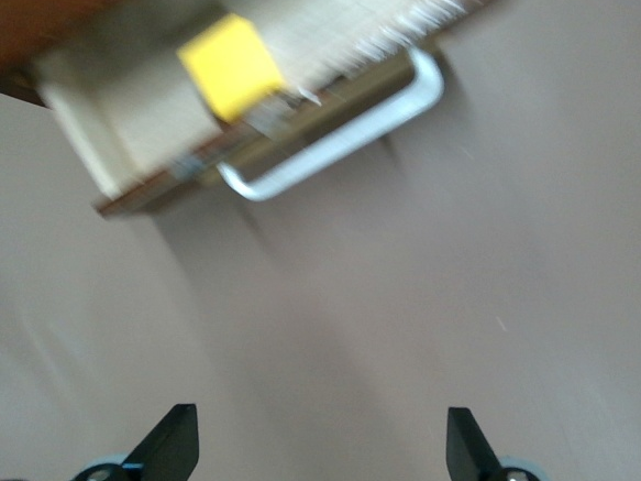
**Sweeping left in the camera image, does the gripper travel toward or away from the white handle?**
away from

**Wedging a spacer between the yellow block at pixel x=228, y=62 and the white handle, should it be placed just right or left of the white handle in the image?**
left

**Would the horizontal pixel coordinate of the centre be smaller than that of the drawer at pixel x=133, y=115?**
no

